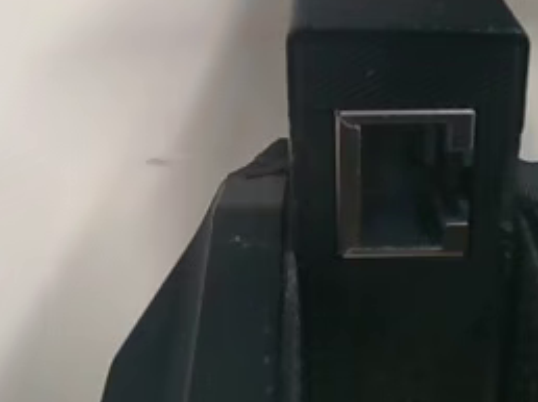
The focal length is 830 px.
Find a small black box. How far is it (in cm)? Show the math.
Pixel: (401, 203)
Edge pixels: (292, 223), (509, 223)
Size in the image = 509 - 292 = 217 px
Actual size ≈ 1.9 cm
Distance = focal length · actual size / size in the image = 830 · 1.9 / 217 = 7.3 cm
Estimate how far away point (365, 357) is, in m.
0.076
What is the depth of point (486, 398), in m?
0.077
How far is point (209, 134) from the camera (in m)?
0.239
